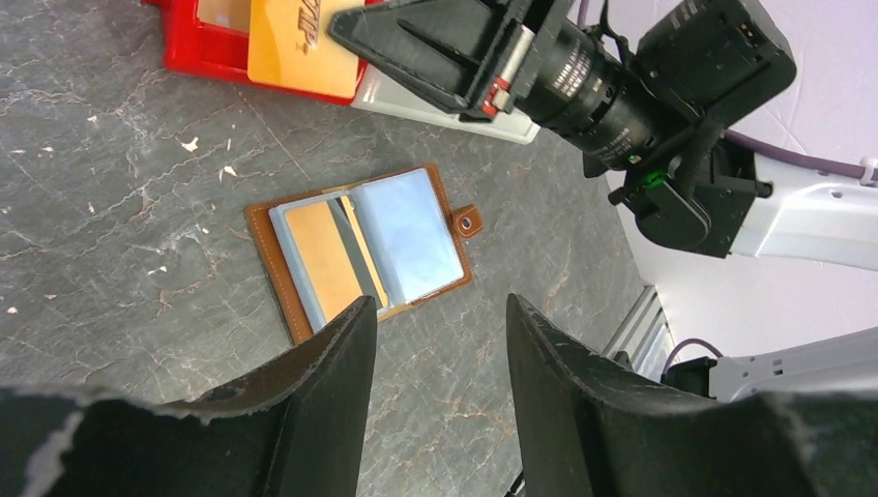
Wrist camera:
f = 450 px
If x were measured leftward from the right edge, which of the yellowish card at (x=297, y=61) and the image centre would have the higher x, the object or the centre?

The object.

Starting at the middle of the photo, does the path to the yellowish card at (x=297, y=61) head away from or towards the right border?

Away from.

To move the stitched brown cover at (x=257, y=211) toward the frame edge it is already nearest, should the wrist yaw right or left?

Right.

